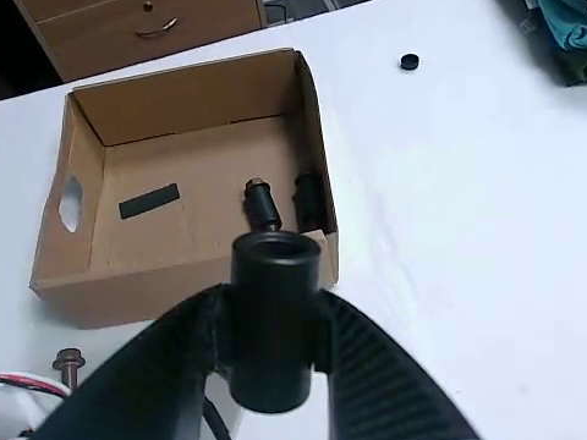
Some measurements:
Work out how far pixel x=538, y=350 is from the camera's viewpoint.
It's 0.342m away.

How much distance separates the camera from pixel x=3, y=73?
Its depth is about 1.775m.

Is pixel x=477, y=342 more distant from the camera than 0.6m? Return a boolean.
False

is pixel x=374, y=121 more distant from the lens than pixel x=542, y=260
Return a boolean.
True

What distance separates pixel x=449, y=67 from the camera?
Close to 0.516m.

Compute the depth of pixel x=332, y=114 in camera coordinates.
Pixel x=332, y=114 sits about 0.499m away.

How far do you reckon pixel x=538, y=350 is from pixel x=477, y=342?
0.036m

